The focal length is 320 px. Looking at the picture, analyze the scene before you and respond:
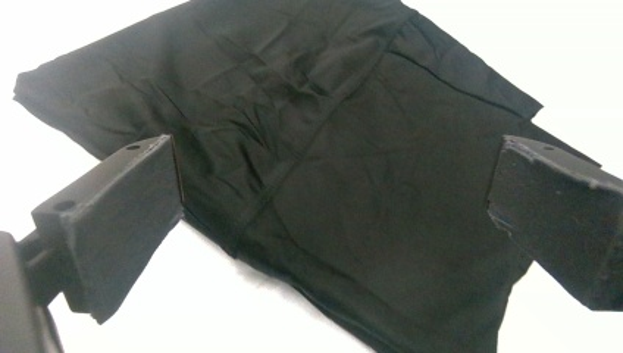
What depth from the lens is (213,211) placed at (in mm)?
145

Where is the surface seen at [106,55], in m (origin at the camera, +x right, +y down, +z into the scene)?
(-0.123, -0.073, 0.190)

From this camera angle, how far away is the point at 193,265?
149 millimetres

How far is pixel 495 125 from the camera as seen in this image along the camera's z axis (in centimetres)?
19.1

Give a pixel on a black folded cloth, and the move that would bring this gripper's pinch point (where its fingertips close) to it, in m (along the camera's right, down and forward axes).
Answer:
(309, 147), offset (-0.006, -0.011, 0.064)

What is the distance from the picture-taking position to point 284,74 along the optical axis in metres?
0.199

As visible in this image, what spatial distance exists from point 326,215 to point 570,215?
100 millimetres

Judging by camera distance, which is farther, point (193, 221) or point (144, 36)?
point (144, 36)

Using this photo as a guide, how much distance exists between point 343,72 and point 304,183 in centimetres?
8.5

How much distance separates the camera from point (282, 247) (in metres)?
0.141

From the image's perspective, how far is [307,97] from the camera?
19.0cm

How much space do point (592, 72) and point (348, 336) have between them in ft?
0.928

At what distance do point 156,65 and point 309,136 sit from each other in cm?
10.3

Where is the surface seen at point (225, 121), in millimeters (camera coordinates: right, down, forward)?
(-47, -30, 174)

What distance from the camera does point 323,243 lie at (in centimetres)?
14.7

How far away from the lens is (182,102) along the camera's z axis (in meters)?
0.177

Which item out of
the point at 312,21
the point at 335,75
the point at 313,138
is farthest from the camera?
the point at 312,21

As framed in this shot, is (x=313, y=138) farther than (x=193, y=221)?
Yes
